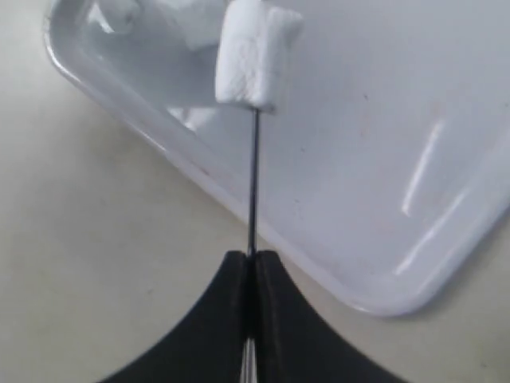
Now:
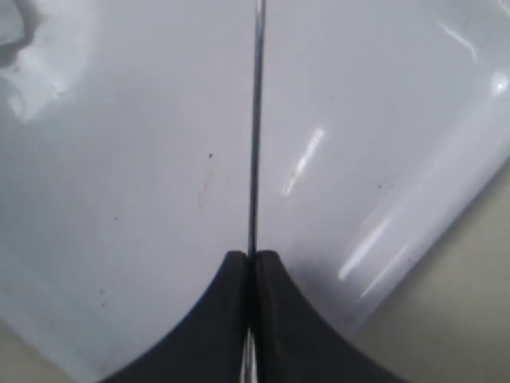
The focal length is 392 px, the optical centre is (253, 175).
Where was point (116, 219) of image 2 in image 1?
[307, 149]
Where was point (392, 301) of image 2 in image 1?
out of view
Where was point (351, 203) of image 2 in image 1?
[488, 123]
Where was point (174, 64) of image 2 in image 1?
[340, 41]
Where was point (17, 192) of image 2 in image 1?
[245, 137]
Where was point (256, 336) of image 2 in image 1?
on the gripper
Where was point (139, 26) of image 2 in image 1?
[316, 20]
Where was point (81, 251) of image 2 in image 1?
[286, 172]
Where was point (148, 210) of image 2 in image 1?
[328, 141]
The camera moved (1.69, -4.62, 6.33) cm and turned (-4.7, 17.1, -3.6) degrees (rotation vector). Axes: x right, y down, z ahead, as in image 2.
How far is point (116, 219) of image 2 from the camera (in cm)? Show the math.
In image 1: (307, 149)
Lens distortion: small
With the camera's turn undone = (307, 149) rotated by (4.7, -17.1, 3.6) degrees = (192, 116)
Parallax in y = 116 - 219 = -103 px
Pixels from centre = 116 - 175 = -59 px
Depth = (focal length × move down - pixels from centre × move ahead) / parallax = (392 × (-4.62) - (-59) × 6.33) / (-103) = (-1811.04 - (-373.47)) / (-103) = -1437.57 / (-103) = 14.0 cm
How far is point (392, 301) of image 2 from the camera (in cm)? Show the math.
In image 1: out of view, so can't triangulate
Depth ≈ 14.9 cm
